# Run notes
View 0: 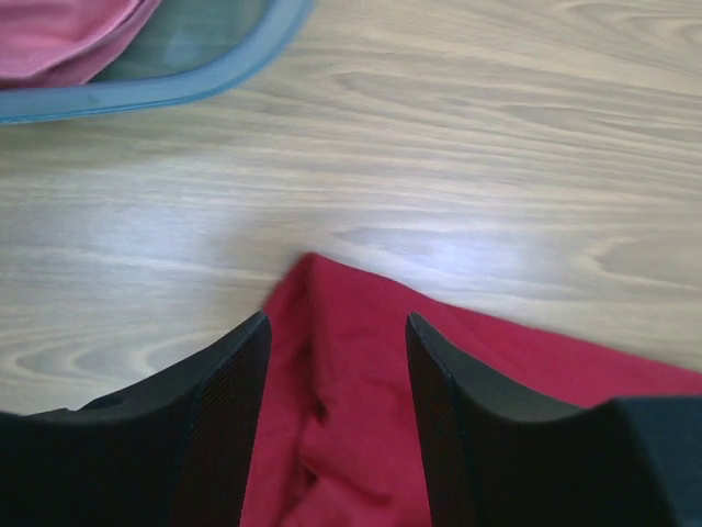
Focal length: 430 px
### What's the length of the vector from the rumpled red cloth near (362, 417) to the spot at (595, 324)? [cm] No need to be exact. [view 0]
18 centimetres

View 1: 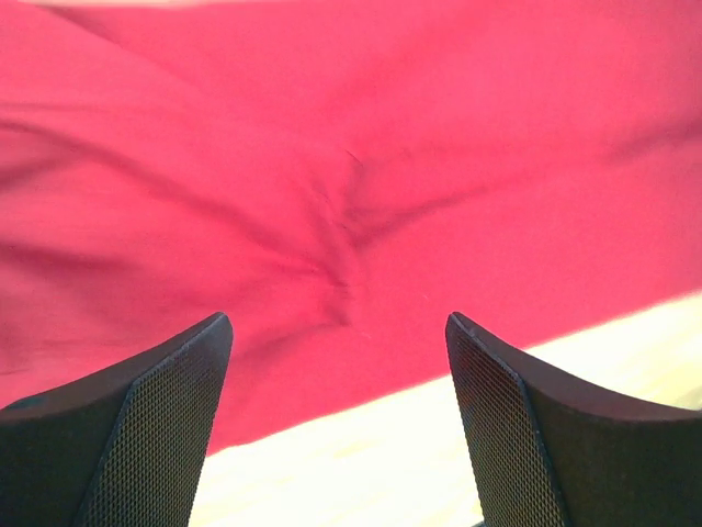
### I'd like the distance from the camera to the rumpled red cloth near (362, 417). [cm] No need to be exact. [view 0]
26 centimetres

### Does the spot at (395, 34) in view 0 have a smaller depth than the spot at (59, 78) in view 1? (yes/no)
No

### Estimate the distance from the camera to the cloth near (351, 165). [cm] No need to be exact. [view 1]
26 centimetres

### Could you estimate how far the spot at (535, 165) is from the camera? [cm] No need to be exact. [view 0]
29 centimetres

